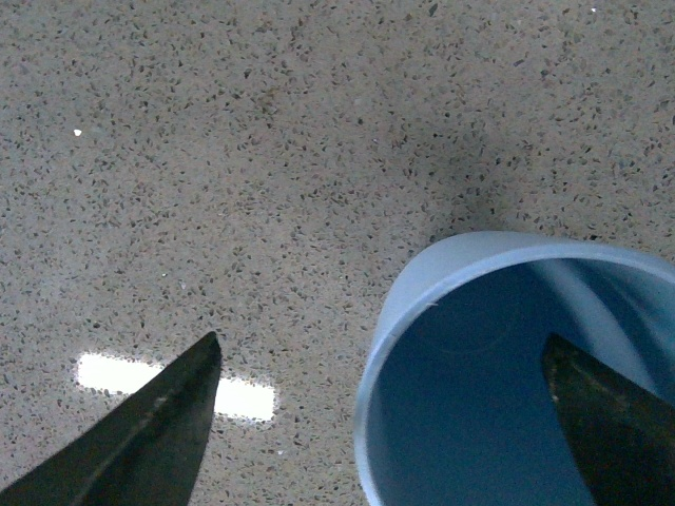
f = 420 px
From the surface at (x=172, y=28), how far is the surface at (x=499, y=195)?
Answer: Around 15.5 cm
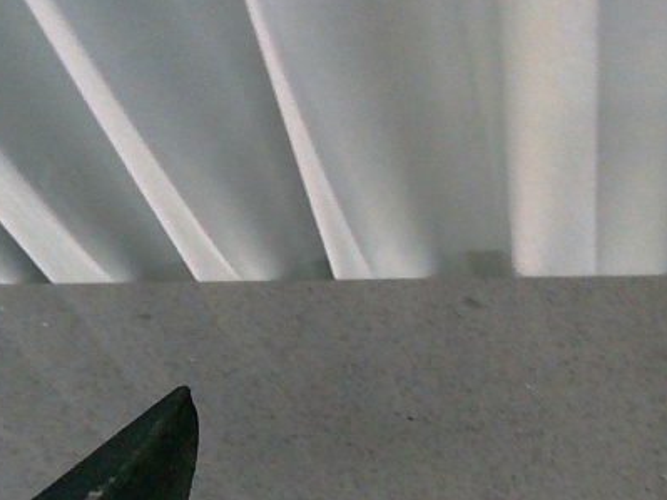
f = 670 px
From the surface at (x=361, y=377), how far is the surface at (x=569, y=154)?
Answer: Around 21.9 cm
